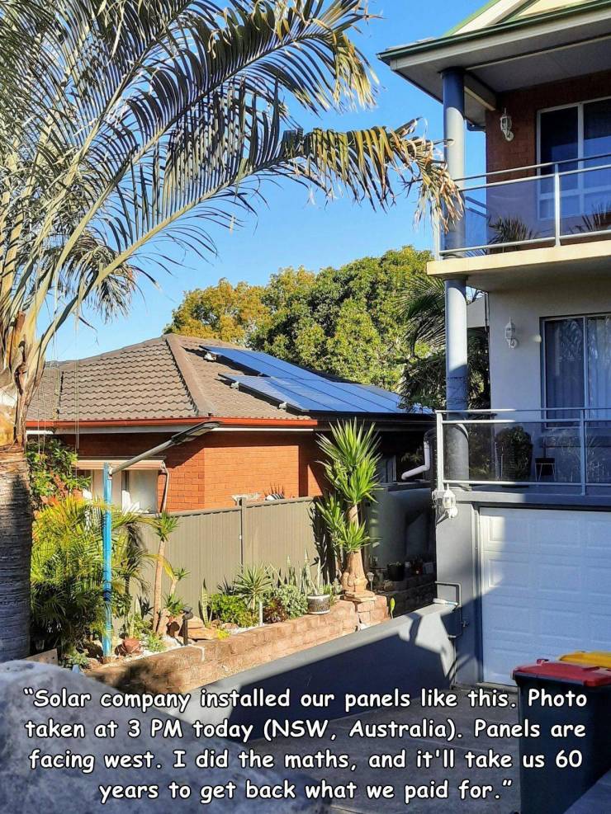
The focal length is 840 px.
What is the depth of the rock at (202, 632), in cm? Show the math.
Edges: (188, 635), (216, 633)
Actual size ≈ 37.1 cm
Apparent size = √((216 − 188)² + (635 − 633)²) = 28 px
Depth = focal length × actual size ÷ apparent size = 840 × 37.1 ÷ 28 = 1113.0 cm
